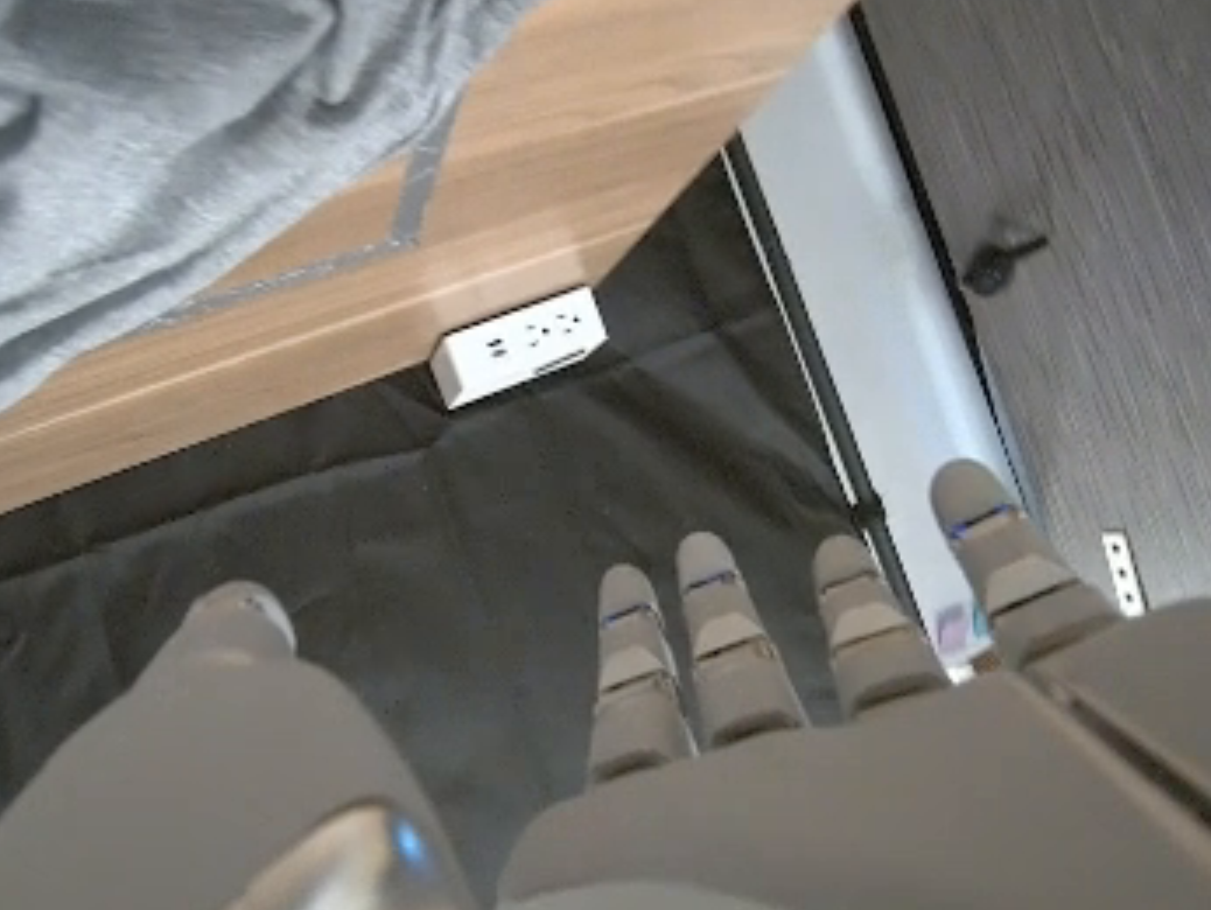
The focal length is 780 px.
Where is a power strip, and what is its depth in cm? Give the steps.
Position in the image: (519, 344)
Edge pixels: (435, 376), (600, 318)
Size in pixels = sqrt((600 - 435)^2 + (376 - 318)^2) = 175 px
Physical size: about 15.3 cm
Distance = focal length * physical size / size in pixels = 780 * 15.3 / 175 = 68.2 cm
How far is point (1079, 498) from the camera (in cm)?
135.9
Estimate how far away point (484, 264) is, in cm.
52.5
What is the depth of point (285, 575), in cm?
65.6
